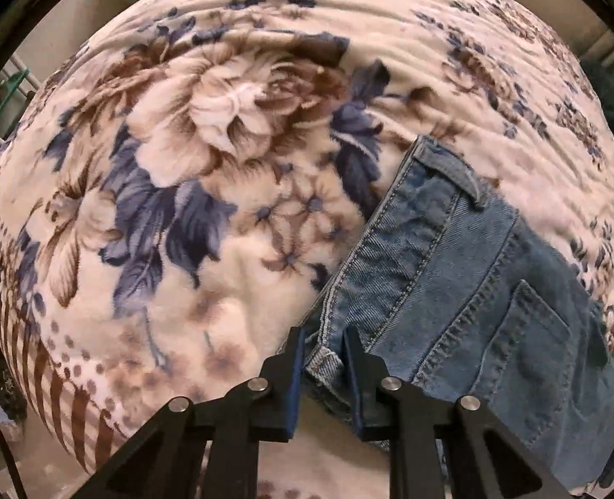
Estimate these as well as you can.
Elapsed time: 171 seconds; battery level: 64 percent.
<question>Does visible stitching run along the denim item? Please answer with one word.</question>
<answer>Yes</answer>
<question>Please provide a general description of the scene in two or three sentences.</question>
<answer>A blue denim garment lies on a cream fabric printed with brown and dark blue flowers. Part of the fabric's border has a brown and pale checked pattern. The black fingers of a gripper extend into view from the bottom of the photo.</answer>
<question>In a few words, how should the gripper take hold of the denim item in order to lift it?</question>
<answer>Pinch a raised fold or edge firmly.</answer>
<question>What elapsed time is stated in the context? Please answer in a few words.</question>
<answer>171 seconds</answer>
<question>How far is the floral blanket at pixel [217, 156] from pixel [329, 250]?</question>
<answer>10.4 cm</answer>
<question>Pixel [420, 315] or pixel [311, 95], farther from camera?</question>
<answer>Pixel [311, 95]</answer>
